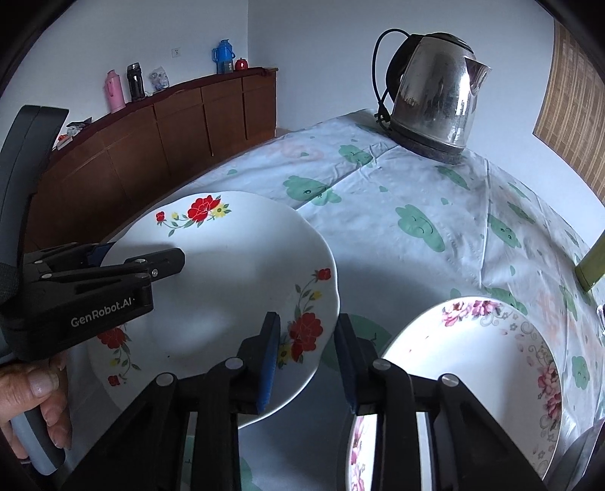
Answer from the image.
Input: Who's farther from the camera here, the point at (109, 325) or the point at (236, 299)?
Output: the point at (236, 299)
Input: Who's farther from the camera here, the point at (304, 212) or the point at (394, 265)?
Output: the point at (304, 212)
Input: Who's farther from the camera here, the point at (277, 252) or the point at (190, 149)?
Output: the point at (190, 149)
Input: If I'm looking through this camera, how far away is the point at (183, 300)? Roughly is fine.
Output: ~15 centimetres
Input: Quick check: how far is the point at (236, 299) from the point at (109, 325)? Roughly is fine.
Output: ~9 centimetres
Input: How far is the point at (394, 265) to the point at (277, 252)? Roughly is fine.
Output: ~9 centimetres
